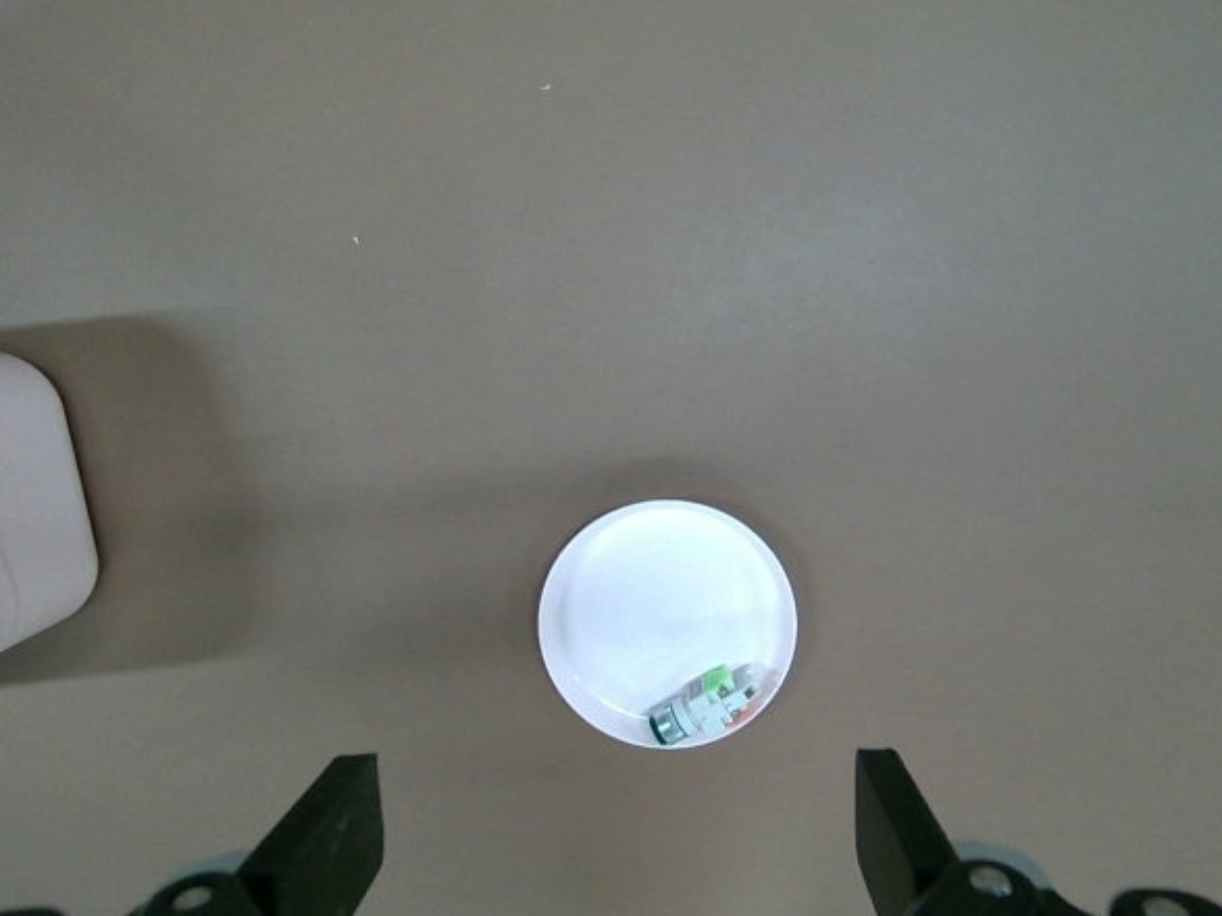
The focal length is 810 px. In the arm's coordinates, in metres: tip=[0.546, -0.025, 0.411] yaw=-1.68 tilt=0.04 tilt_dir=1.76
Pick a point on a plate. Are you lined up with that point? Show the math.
Plate: pixel (669, 590)
Going straight down, the gripper lands at: (673, 482)
Offset right in the image ≈ -0.003 m
Offset up in the image ≈ -0.079 m
Image right, in the arm's axes = (cos(yaw), sin(yaw)) = (cos(-1.68), sin(-1.68)) = (-0.109, -0.994)
Image up, in the arm's axes = (-sin(yaw), cos(yaw)) = (0.994, -0.109)
Move = offset right × image right + offset up × image up = -0.003 × (-0.109, -0.994) + (-0.079) × (0.994, -0.109) = (-0.078, 0.012) m
New position = tip + move = (0.546, -0.025) + (-0.078, 0.012) = (0.468, -0.013) m
Length of the move = √((-0.078)² + 0.012²) = 0.079 m
Lined up (within 0.02 m)? 0.079 ≥ 0.02, so no
